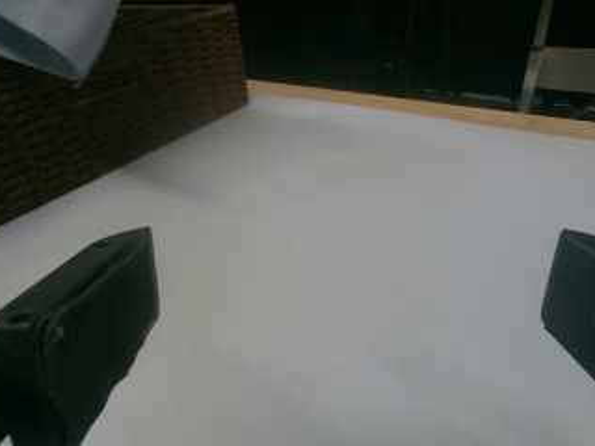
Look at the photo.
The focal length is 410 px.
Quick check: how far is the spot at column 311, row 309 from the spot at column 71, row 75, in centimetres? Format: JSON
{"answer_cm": 24.3}

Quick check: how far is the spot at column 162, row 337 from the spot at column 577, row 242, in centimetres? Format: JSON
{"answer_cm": 21.5}

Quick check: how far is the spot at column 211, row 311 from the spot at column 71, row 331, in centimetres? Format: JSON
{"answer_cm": 18.8}

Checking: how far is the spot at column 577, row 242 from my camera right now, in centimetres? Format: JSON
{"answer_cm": 7.6}

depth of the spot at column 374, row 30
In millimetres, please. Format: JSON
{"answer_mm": 1616}

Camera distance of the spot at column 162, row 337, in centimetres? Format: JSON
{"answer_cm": 23.5}

